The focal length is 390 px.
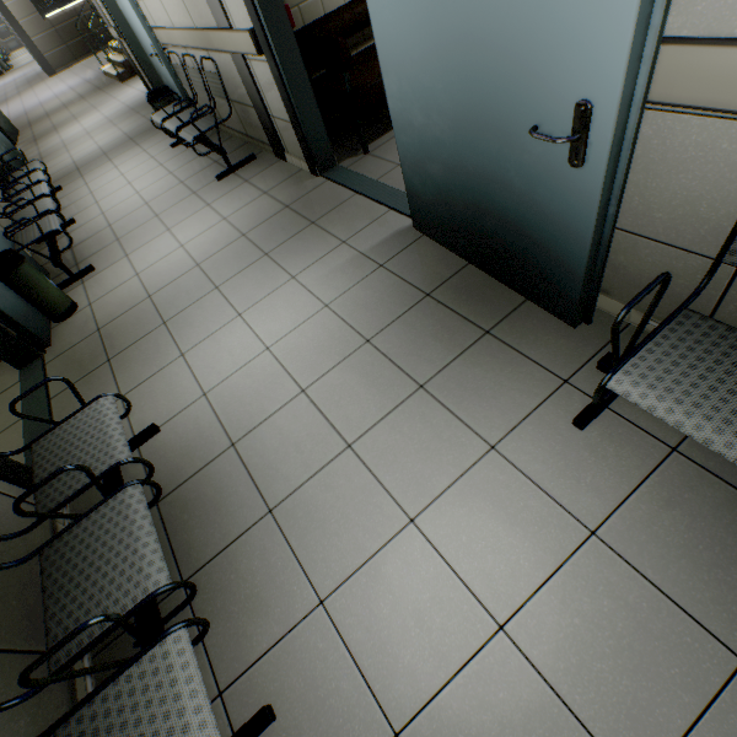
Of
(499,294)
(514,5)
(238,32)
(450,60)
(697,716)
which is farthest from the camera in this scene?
(238,32)

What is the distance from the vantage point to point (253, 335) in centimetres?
277

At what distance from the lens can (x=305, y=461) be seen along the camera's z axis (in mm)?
2050

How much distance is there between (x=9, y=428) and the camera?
2893 millimetres

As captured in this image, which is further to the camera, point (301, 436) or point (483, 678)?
point (301, 436)

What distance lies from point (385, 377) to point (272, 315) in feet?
3.59

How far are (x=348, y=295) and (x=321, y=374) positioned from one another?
2.21 feet

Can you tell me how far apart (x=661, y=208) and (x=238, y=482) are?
2284 millimetres

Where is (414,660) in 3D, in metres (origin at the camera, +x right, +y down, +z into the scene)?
(0.17, 1.07, 1.43)

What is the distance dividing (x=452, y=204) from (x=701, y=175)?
47.2 inches

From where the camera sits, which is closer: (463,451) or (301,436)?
(463,451)

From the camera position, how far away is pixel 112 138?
713 centimetres

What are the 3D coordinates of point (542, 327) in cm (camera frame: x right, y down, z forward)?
(95, -22, 215)

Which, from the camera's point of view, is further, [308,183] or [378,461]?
[308,183]

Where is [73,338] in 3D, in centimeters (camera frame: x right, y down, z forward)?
(-257, -26, 340)

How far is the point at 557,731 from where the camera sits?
123 centimetres

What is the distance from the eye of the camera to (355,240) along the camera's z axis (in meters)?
3.13

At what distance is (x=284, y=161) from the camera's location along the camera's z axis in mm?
4422

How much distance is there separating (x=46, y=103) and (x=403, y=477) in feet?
53.1

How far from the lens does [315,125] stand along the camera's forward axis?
363 centimetres

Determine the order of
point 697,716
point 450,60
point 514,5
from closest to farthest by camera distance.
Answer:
point 697,716, point 514,5, point 450,60

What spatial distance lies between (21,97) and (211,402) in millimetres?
19118

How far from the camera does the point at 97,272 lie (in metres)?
4.04
